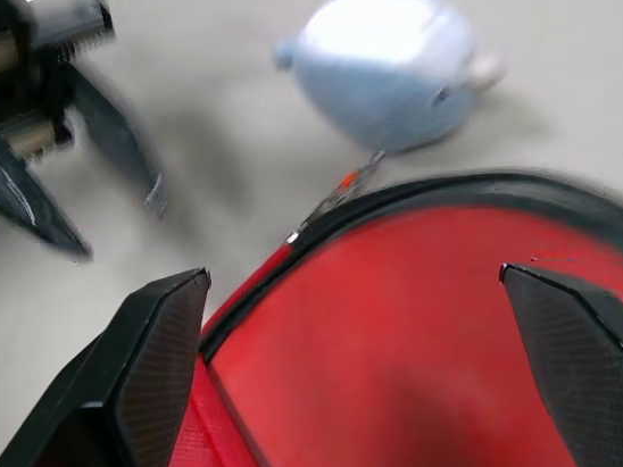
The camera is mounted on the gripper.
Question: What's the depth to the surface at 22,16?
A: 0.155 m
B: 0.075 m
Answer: A: 0.155 m

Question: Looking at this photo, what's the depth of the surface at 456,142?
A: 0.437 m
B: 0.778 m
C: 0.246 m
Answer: C: 0.246 m

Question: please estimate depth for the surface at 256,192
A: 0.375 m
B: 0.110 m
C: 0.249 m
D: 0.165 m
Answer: C: 0.249 m

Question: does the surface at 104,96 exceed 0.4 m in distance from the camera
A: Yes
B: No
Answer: B: No

